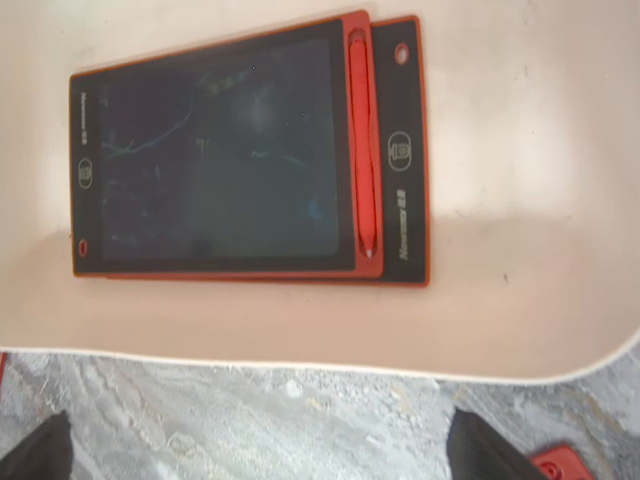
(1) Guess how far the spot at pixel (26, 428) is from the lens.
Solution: ~0.311 m.
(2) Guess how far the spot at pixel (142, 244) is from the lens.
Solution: ~0.269 m.
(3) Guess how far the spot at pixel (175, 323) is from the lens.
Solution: ~0.269 m.
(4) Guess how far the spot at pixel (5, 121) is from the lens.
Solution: ~0.253 m.
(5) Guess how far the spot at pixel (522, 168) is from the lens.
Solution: ~0.231 m.
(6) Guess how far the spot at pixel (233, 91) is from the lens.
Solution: ~0.251 m.
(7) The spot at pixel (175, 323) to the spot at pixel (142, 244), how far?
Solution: ~0.056 m.
